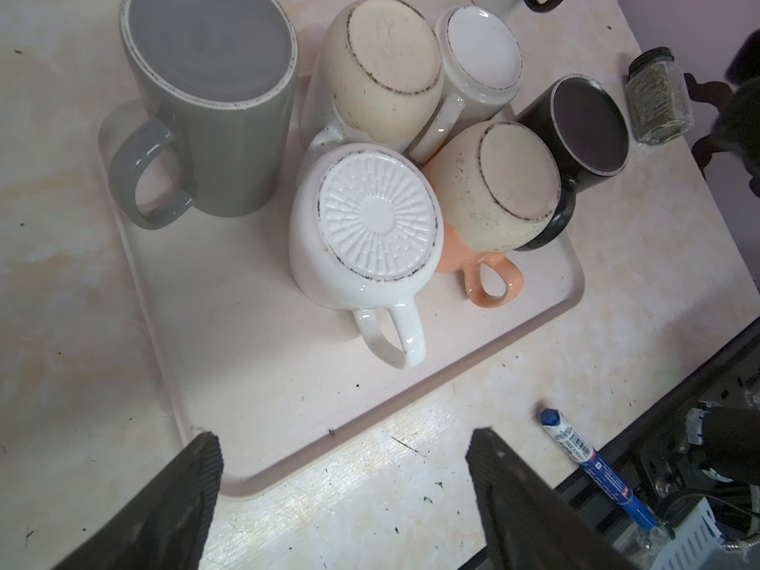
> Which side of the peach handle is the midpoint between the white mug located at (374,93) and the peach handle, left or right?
left
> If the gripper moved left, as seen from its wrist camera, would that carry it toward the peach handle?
no
